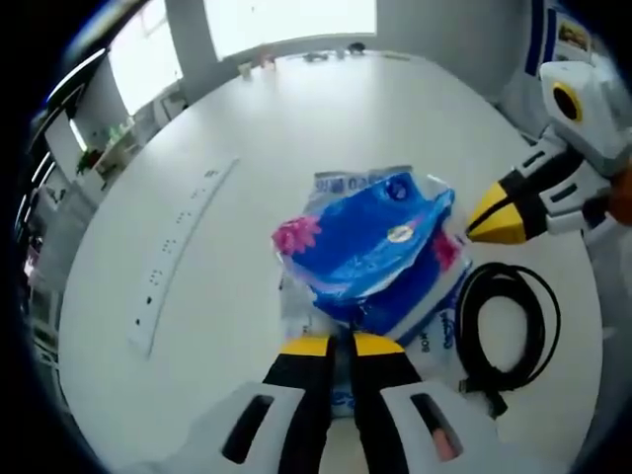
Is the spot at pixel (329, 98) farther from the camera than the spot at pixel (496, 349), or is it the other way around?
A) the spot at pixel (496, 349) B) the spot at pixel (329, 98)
B
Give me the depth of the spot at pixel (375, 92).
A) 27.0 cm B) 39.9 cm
B
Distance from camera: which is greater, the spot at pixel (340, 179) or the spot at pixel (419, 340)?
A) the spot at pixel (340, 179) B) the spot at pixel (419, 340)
A
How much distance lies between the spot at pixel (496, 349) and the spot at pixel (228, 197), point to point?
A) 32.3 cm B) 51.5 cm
A
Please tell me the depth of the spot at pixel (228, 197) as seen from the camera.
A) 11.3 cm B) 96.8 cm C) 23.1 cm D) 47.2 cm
C
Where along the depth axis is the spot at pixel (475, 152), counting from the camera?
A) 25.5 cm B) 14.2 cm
A
